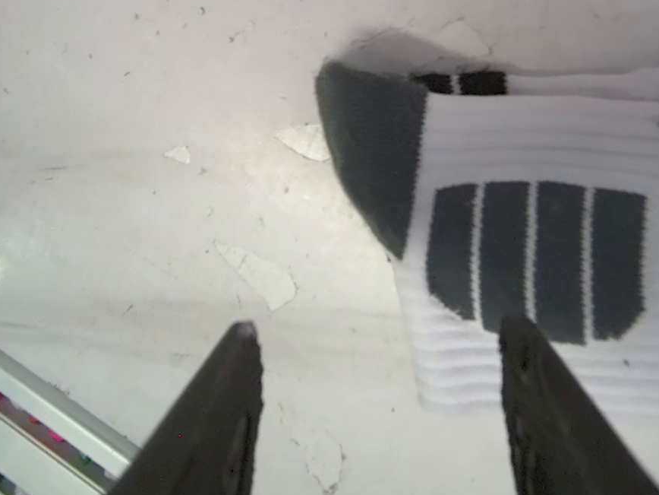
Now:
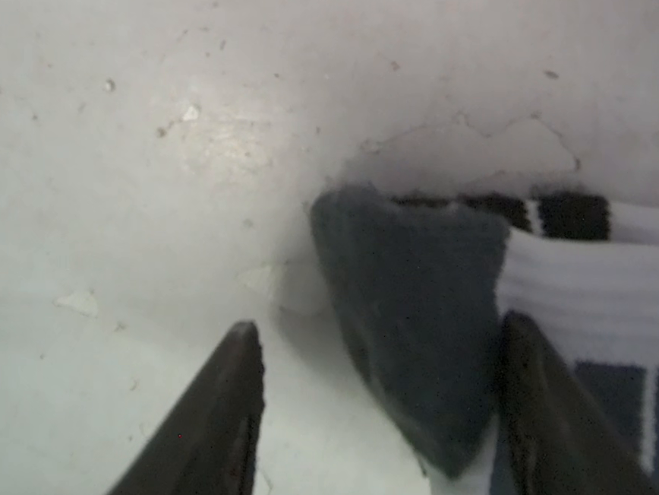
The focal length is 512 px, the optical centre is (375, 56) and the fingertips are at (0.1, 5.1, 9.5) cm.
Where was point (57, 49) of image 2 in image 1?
out of view
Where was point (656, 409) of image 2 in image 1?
[537, 208]
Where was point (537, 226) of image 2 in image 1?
[457, 89]
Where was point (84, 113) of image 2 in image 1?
[186, 29]
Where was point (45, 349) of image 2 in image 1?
[157, 187]
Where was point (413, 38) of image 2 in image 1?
out of view
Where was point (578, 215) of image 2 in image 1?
[483, 82]
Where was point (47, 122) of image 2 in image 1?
[164, 35]
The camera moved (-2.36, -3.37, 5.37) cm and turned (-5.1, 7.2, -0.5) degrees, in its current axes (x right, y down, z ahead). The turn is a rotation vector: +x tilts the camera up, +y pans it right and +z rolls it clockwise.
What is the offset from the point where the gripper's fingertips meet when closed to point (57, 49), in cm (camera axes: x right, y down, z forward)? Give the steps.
Match in image 1: out of view, so can't triangulate
Estimated depth ≈ 9.9 cm
Right of the camera = (x - centre x) × depth / focal length = (57 - 375) × 9.9 / 512 = -6.1 cm
Down from the camera = (y - centre y) × depth / focal length = (49 - 56) × 9.9 / 512 = -0.1 cm
Offset = (right, down, depth) - fingertips = (-6.1, -0.1, 9.9) - (0.1, 5.1, 9.5) = (-6.2, -5.2, 0.4) cm
Between the fingers? no
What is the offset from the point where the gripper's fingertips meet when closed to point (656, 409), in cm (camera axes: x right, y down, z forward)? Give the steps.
Match in image 1: (537, 208)
Lens distortion: small
Without the rotation = (537, 208) rotated by (5.1, -7.2, 0.5) degrees = (465, 157)
Disparity in y = 157 - 409 = -252 px
Pixels from centre = 157 - 56 = 101 px
Depth = (focal length × move down - pixels from centre × move ahead) / disparity = (512 × (-3.37) - 101 × 5.37) / (-252) = (-1725.44 - 542.37) / (-252) = -2267.81 / (-252) = 9.0 cm
Right of the camera ≈ 5.0 cm
Down from the camera ≈ 5.8 cm
Offset = (right, down, depth) - fingertips = (5.0, 5.8, 9.0) - (0.1, 5.1, 9.5) = (4.9, 0.7, -0.5) cm
Between the fingers? maybe
